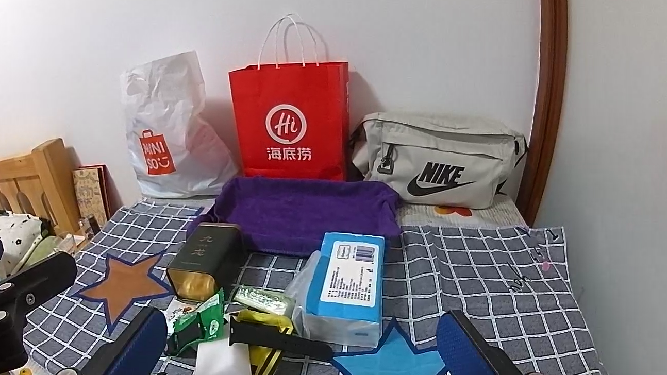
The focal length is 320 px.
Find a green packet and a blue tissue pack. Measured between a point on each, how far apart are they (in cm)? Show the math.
Green packet: pixel (199, 325), depth ≈ 32.6 cm
Blue tissue pack: pixel (343, 306), depth ≈ 35.0 cm
Gap in the image plane ≈ 16.1 cm
Depth gap = 35.0 - 32.6 = 2.4 cm
Total distance = √(gap in the image plane² + depth gap²) = √(16.1² + 2.4²) = 16.3 cm
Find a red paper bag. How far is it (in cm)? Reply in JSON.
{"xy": [291, 109], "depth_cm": 60.6}
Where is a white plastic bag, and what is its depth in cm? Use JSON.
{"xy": [177, 153], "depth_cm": 60.9}
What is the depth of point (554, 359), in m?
0.286
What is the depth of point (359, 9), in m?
0.574
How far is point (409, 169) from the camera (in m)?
0.602
